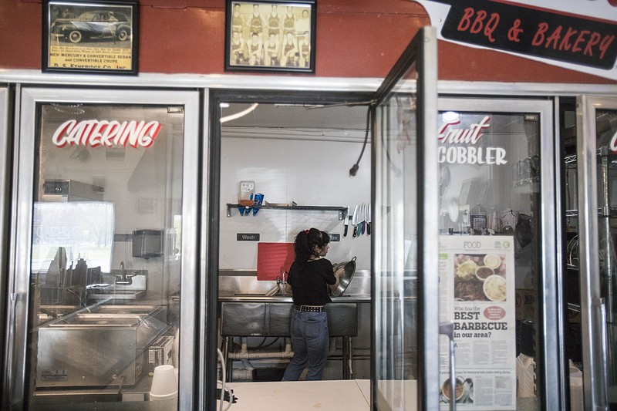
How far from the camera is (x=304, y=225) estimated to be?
579 cm

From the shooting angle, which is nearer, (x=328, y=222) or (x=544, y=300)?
(x=544, y=300)

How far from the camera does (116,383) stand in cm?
210

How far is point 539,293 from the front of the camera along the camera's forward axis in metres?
2.08

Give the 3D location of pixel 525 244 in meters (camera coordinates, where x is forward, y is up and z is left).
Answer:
(2.13, -0.18, -1.01)

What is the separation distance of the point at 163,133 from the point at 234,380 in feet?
13.0

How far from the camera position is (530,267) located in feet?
6.93

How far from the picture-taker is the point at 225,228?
18.8 feet

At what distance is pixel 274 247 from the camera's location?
575 centimetres

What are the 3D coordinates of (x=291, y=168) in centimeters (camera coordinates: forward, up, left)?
(581, 47, 22)

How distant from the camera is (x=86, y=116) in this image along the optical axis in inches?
83.1

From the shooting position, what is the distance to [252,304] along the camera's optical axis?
514 cm

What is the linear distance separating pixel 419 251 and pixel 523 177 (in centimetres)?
103

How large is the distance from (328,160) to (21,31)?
4104 millimetres

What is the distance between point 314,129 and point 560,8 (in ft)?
12.4

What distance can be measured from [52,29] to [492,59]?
2.03 m

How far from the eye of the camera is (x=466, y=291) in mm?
2088

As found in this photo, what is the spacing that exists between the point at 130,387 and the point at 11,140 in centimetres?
123

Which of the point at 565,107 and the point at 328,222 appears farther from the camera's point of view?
the point at 328,222

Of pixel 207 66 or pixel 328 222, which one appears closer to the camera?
pixel 207 66

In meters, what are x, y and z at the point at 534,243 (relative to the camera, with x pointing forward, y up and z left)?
(2.12, -0.17, -1.04)
